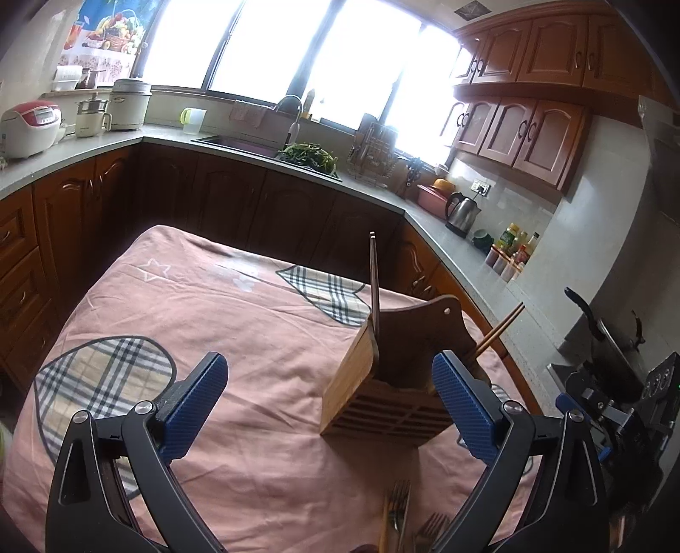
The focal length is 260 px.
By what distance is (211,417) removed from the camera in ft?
0.735

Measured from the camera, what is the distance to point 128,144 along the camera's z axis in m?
0.835

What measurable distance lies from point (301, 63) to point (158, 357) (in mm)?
1950

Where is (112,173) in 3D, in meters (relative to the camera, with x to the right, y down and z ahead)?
(-0.966, -0.473, 0.810)

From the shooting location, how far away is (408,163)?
1510mm

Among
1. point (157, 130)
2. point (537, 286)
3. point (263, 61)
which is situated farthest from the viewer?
point (263, 61)

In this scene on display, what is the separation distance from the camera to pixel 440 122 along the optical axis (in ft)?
5.022

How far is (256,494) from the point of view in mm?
175

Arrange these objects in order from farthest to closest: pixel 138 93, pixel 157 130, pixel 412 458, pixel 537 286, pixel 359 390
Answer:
pixel 157 130 > pixel 138 93 > pixel 537 286 > pixel 412 458 > pixel 359 390

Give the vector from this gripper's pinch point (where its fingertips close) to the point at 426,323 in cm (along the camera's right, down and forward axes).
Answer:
(9.9, 0.9, 11.7)

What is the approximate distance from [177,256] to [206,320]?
0.524ft

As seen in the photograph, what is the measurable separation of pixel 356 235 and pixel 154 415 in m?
1.312

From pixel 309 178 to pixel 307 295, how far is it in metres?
0.847

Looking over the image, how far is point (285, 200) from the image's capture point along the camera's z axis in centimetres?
120.8

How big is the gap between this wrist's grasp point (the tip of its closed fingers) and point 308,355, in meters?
0.231

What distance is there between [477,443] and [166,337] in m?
0.329

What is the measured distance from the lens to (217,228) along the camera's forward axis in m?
1.255

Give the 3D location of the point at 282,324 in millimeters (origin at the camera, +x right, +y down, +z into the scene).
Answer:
(-66, 67, 383)

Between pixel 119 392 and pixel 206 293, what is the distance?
0.209 meters

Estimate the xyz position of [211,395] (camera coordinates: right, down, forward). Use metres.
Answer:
(-0.047, 0.048, 0.093)

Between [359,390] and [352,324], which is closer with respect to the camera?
[359,390]

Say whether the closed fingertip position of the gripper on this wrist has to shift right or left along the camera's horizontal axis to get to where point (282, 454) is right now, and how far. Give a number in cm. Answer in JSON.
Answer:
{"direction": "left", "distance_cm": 4.5}

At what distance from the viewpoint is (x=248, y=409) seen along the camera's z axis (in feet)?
0.824

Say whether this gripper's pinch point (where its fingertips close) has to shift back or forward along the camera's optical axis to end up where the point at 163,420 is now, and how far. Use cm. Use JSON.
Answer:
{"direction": "back", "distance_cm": 7.0}

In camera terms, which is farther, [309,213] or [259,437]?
[309,213]

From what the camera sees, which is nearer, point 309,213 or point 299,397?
point 299,397

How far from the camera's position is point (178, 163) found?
3.388ft
